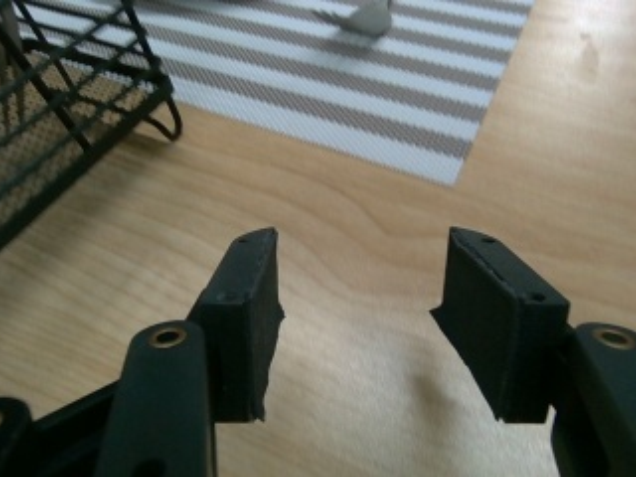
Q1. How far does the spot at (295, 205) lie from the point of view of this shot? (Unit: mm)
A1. Its depth is about 163 mm.

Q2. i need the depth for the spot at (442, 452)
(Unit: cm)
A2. It's 11.4 cm away.

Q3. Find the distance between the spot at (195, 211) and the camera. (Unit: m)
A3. It's about 0.165 m away.

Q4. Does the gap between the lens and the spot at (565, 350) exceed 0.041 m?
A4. yep

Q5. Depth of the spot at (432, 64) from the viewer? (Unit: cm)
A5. Approximately 20.4 cm.

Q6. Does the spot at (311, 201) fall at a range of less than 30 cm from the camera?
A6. yep

